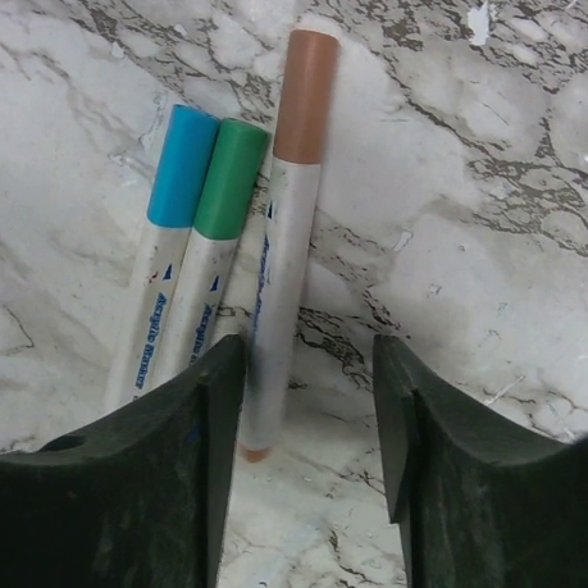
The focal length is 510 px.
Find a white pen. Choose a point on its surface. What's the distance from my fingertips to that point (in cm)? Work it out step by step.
Where the fingertips would meet: at (308, 345), depth ≈ 14.9 cm
White pen: at (240, 151), depth ≈ 12.7 cm
Ahead = object depth − fingertip depth = 12.7 − 14.9 = -2.2 cm
Right of the fingertips ≈ -1.6 cm
Down from the fingertips ≈ -5.1 cm
Distance = √(ahead² + right² + down²) = √((-2.2)² + (-1.6)² + (-5.1)²) = 5.8 cm
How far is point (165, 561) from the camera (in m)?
0.078
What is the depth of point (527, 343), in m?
0.149
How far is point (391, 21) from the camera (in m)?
0.123
